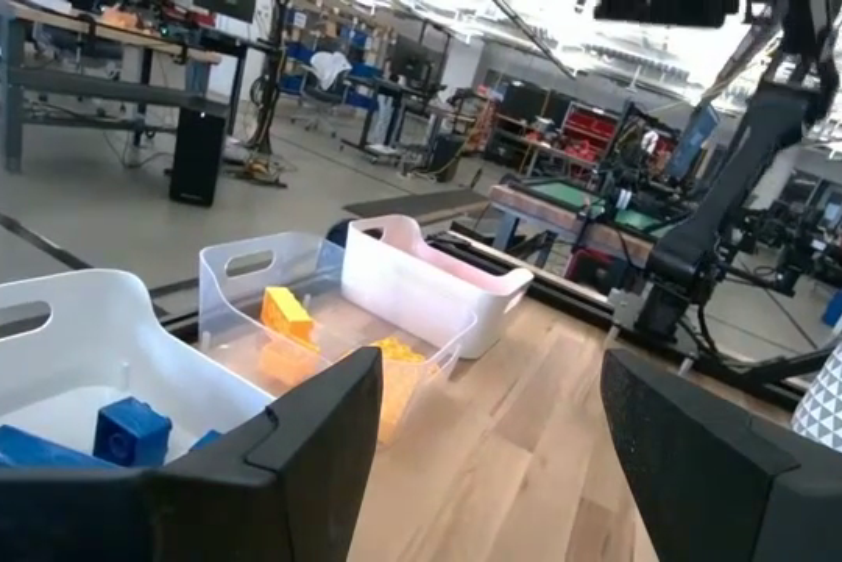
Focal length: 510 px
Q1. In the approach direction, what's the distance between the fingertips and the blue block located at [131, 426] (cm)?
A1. roughly 11.3 cm

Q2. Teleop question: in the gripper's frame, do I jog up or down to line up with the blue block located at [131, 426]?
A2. down

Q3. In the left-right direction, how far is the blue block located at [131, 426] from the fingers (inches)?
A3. left by 6.7 in

